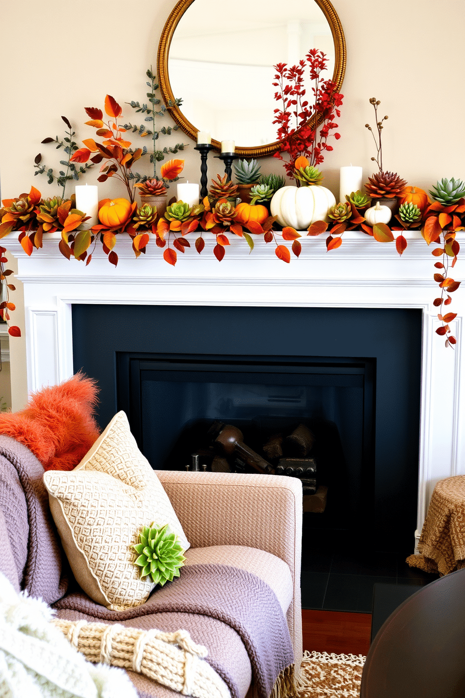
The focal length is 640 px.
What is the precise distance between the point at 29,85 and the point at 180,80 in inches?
23.6

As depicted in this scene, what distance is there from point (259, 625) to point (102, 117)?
1.86m

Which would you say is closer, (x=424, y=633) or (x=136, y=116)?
(x=424, y=633)

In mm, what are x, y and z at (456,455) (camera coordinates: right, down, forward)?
(821, 391, 2336)

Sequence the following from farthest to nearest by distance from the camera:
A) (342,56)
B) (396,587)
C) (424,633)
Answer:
(342,56), (396,587), (424,633)

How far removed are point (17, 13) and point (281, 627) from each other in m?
2.36

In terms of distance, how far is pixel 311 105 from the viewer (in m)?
2.30

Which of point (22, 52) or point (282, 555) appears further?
point (22, 52)

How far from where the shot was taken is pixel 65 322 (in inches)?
100

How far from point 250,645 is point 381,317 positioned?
1.39 metres

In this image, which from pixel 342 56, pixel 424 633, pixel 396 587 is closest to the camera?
pixel 424 633

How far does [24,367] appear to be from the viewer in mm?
2662

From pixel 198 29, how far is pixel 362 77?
636 mm

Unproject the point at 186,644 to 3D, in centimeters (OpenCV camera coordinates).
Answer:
(-8, 53, 114)

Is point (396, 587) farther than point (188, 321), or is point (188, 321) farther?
point (188, 321)

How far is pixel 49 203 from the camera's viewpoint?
2.36 metres

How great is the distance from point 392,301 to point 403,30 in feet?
3.11

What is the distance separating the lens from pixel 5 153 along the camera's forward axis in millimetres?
2521

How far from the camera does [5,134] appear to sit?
251 cm

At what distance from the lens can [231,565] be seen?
5.04 ft

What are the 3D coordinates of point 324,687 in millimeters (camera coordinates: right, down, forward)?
(251, 928, 1747)

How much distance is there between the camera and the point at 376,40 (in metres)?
2.25

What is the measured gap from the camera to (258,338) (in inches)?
97.3
